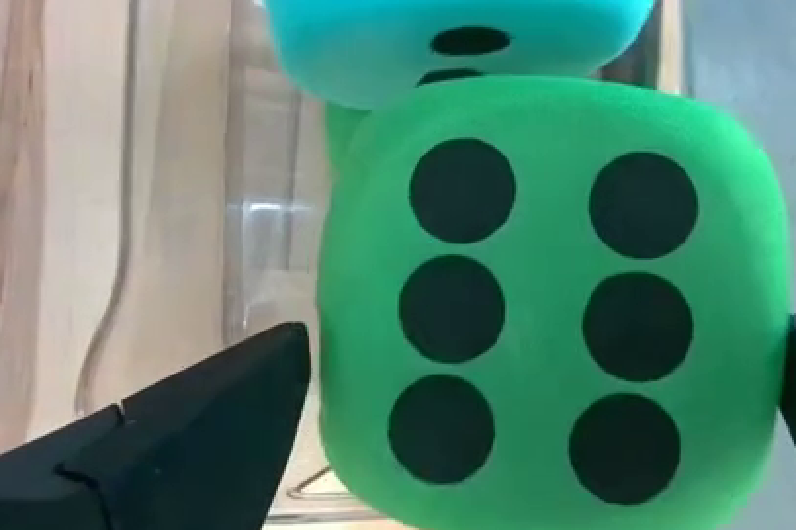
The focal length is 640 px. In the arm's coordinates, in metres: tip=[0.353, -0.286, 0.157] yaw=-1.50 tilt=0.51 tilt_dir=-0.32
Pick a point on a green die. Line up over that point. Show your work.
Green die: pixel (556, 263)
Where the gripper would land: (552, 358)
Error right in the image ≈ -0.002 m
Error up in the image ≈ 0.015 m
Image right, in the arm's axes = (cos(yaw), sin(yaw)) = (cos(-1.50), sin(-1.50)) = (0.071, -0.997)
Image up, in the arm's axes = (-sin(yaw), cos(yaw)) = (0.997, 0.071)
Move = error right · image right + error up · image up = -0.002 · (0.071, -0.997) + 0.015 · (0.997, 0.071) = (0.015, 0.003) m
Goal = tip + move = (0.353, -0.286) + (0.015, 0.003) = (0.368, -0.283) m
Distance to move = √(0.015² + 0.003²) = 0.015 m
Lined up to begin with (within 0.02 m)? 0.015 < 0.02, so yes
